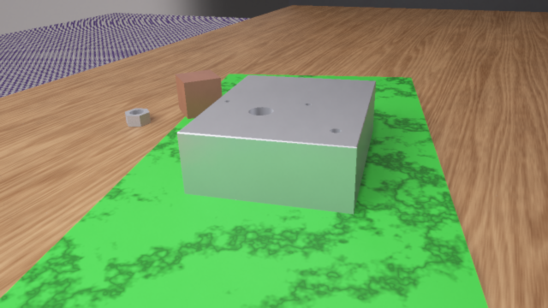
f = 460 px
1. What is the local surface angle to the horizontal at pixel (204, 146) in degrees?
90
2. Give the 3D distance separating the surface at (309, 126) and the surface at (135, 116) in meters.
0.248
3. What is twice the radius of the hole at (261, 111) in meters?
0.021
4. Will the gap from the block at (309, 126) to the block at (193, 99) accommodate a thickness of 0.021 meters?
yep
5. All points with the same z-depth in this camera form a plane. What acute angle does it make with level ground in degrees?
65
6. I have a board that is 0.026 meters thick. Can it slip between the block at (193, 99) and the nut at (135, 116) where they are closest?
yep
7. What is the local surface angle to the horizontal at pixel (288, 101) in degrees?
0
